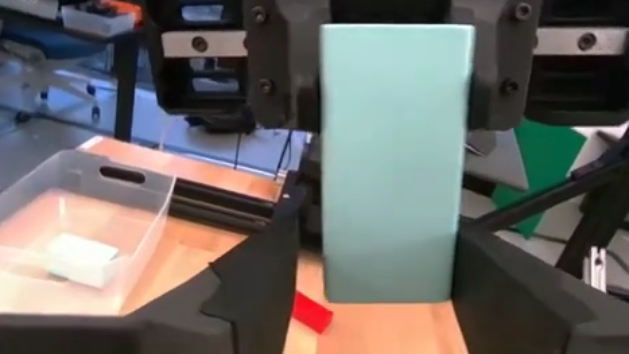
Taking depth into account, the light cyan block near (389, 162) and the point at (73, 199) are 58.0 cm apart.
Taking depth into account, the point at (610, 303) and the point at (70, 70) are 352.7 cm apart.
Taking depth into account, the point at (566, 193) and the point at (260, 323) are 57.3 cm apart.
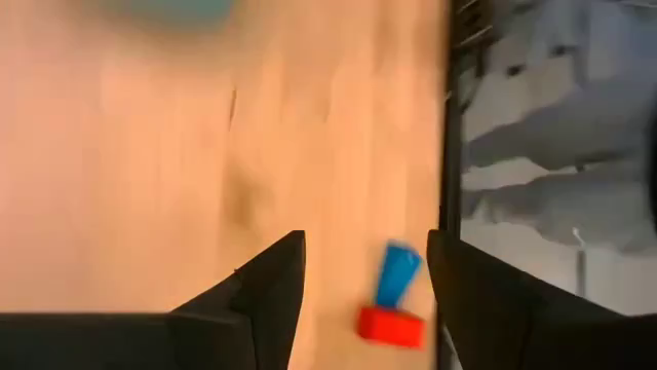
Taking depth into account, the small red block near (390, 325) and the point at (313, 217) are 13.7 cm apart.
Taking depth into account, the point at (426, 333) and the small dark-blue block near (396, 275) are 8.0 cm apart.
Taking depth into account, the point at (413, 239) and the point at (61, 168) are 33.3 cm apart.
